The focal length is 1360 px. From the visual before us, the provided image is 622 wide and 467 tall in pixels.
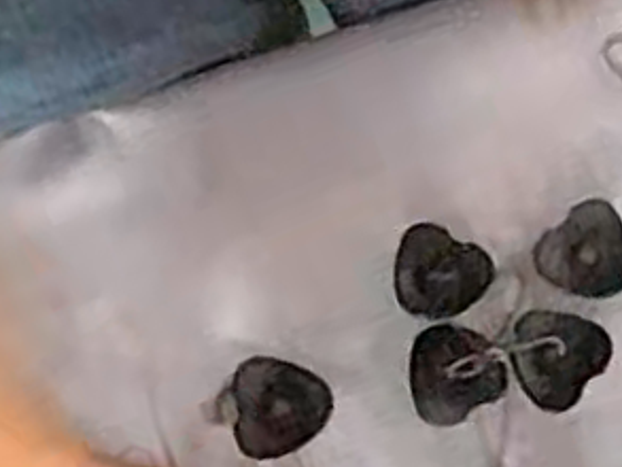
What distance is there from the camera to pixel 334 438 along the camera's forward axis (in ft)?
1.60

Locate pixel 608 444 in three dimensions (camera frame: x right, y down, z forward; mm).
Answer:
(105, 75, 475)

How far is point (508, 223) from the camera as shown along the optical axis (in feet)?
1.63

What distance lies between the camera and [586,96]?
50.5cm

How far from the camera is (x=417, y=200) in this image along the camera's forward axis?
1.644ft

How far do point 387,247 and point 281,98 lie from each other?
0.07 m

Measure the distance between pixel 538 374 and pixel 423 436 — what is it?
4.6cm

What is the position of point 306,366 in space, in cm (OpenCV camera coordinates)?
(-0.1, 4.8, 49.6)

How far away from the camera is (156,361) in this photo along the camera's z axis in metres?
0.51

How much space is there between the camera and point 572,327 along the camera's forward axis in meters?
0.48

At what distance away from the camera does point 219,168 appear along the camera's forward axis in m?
0.52

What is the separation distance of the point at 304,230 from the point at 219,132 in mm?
49

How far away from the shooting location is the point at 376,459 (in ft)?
1.59

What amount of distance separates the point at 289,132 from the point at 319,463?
12.2 centimetres

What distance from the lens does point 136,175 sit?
52.2cm

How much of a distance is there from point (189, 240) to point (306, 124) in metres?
0.06

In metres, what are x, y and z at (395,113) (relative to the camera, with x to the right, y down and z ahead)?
(0.031, -0.045, 0.505)

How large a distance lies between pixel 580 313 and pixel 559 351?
0.02 metres
